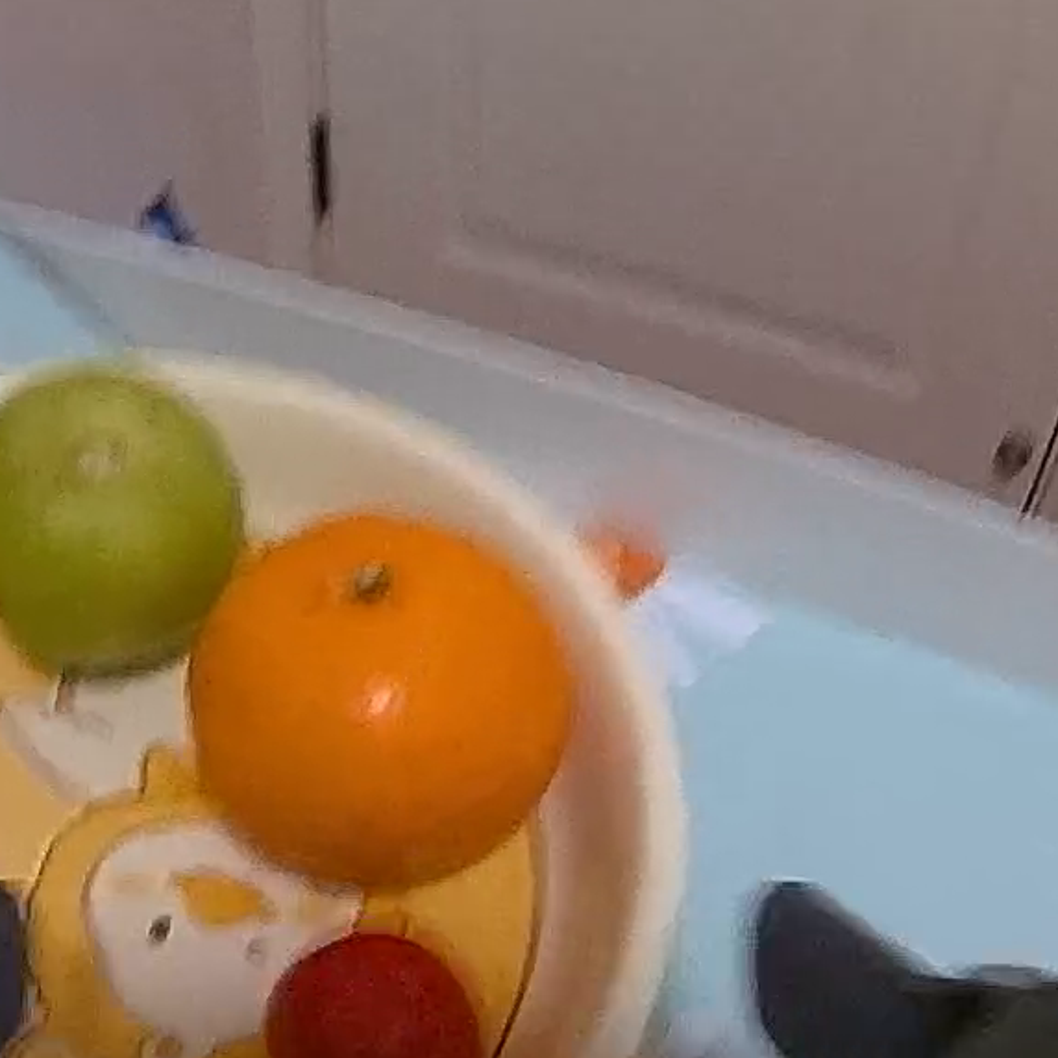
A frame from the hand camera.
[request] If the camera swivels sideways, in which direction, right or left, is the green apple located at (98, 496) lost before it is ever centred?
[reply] right
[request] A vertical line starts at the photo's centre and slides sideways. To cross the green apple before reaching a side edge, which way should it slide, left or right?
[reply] left
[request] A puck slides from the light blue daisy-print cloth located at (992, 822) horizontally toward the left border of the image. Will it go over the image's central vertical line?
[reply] yes
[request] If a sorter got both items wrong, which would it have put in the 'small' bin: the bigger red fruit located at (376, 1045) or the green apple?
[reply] the green apple
